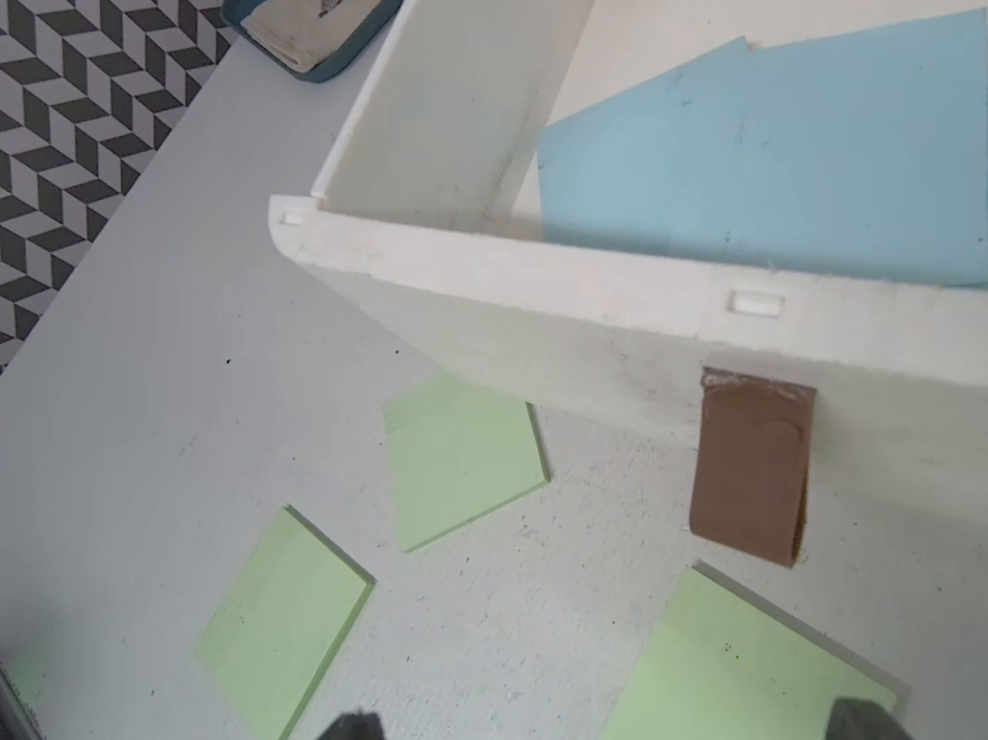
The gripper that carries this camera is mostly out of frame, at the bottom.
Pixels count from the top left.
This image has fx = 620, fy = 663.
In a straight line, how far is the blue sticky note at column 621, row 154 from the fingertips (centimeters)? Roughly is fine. Distance is 15 cm.
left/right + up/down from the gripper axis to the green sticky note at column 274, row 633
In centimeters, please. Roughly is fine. Move 14 cm left and 14 cm down.
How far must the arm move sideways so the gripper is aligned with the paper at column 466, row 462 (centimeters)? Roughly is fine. About 4 cm left.
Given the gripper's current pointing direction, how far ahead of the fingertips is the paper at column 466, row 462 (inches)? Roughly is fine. About 7 in.
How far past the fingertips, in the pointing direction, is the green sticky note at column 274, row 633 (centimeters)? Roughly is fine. Still 14 cm.
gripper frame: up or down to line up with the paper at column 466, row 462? You'd move down.
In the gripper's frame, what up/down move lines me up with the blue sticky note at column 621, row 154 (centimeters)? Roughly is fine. Move 6 cm up.
